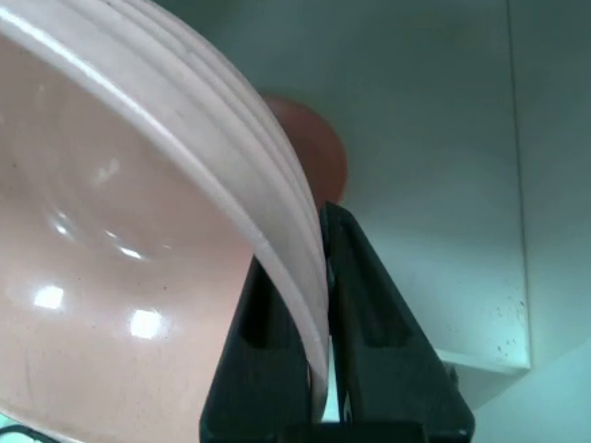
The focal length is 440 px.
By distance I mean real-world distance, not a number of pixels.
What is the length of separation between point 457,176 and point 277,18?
25.3 centimetres

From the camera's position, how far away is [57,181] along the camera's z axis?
0.149m

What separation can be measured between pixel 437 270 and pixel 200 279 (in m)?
0.191

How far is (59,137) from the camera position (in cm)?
13.9

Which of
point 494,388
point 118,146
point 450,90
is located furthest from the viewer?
point 450,90

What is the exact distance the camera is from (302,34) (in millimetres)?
431

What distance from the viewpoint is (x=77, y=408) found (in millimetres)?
152

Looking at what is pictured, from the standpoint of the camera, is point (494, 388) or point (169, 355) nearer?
point (169, 355)

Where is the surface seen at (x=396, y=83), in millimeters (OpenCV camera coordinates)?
(89, -122, 388)

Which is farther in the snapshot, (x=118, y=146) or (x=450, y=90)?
(x=450, y=90)

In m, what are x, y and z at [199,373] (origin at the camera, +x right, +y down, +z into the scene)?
(-0.033, 0.053, 0.147)

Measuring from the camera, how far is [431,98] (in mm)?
377

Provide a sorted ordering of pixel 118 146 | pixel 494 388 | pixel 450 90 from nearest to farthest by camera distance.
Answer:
pixel 118 146, pixel 494 388, pixel 450 90

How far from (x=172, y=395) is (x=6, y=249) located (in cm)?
8.1

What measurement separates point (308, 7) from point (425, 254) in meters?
0.300

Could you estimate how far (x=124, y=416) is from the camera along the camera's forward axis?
149 mm

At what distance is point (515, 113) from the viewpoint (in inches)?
14.10

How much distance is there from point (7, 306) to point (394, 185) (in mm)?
259

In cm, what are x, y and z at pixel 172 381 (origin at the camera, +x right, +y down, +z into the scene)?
(-4.4, 5.7, 15.0)

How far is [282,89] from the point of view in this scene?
392 mm

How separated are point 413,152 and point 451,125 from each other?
44mm

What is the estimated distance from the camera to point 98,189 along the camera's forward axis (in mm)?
149
